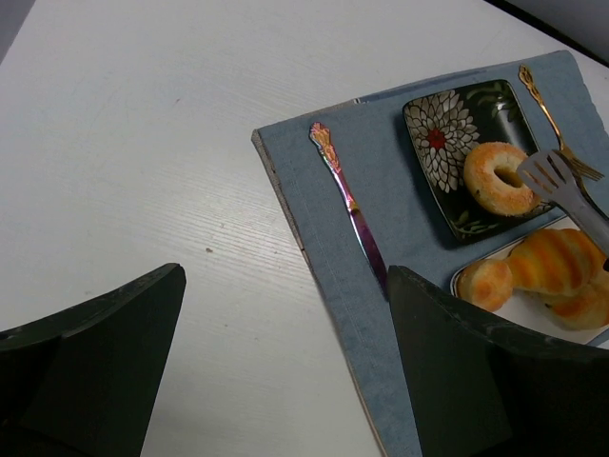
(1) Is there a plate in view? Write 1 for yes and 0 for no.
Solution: 1
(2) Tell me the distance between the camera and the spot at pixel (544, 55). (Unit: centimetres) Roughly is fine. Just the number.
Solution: 58
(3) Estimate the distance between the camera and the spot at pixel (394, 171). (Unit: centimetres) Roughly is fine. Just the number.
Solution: 47
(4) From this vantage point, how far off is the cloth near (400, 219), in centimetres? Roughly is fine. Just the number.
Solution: 46
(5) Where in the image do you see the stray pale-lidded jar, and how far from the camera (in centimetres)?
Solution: stray pale-lidded jar not found
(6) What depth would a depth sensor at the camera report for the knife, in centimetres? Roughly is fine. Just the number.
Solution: 44
